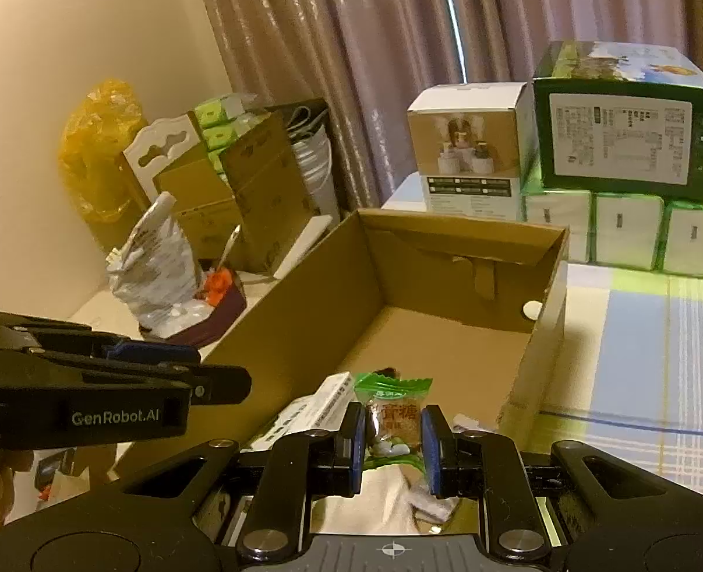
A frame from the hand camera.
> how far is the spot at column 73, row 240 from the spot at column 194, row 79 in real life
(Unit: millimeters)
881mm.
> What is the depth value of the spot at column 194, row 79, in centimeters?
172cm.
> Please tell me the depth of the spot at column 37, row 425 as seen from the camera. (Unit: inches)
4in.
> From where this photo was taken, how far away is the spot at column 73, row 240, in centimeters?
139cm.
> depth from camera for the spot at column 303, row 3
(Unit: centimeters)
137cm.
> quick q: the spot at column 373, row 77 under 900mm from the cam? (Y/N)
N.
